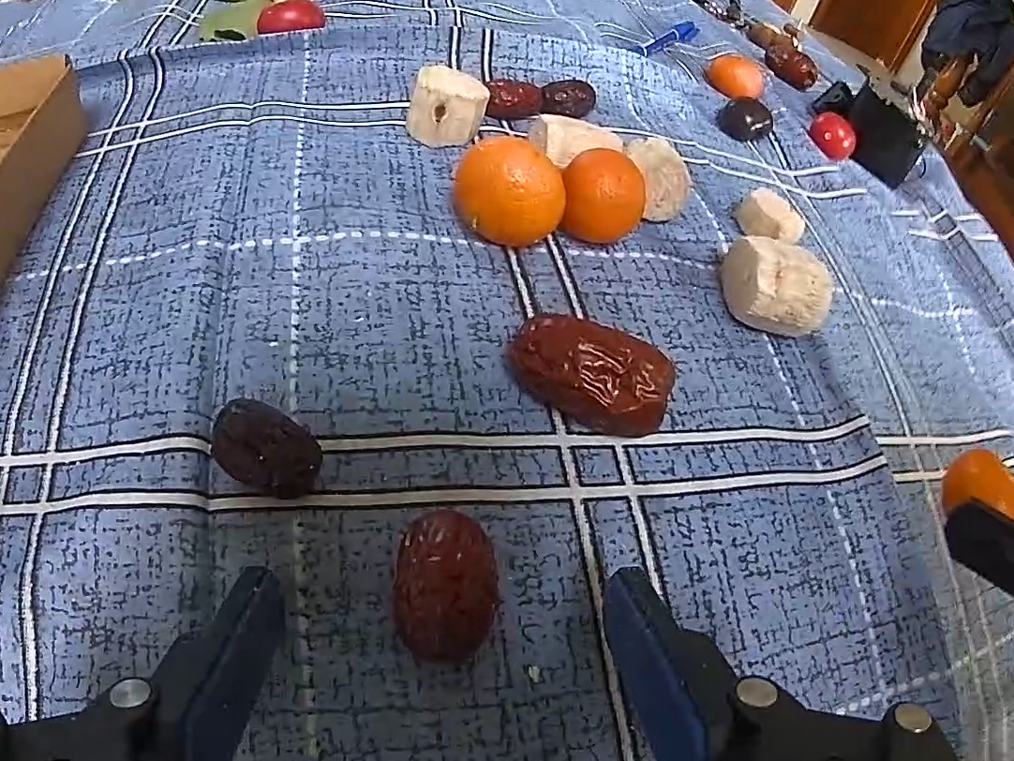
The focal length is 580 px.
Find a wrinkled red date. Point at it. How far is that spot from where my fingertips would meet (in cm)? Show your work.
Where the fingertips would meet: pixel (442, 573), depth ≈ 13.1 cm
Wrinkled red date: pixel (444, 586), depth ≈ 11.2 cm
Forward = object depth - fingertip depth = 11.2 - 13.1 = -1.9 cm
Right of the fingertips ≈ 0.0 cm
Down from the fingertips ≈ -0.2 cm
Total distance = sqrt(forward^2 + right^2 + down^2) = sqrt((-1.9)^2 + 0.0^2 + (-0.2)^2) = 1.9 cm
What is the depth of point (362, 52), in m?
0.23
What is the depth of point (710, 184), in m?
0.22
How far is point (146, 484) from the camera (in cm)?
12.8
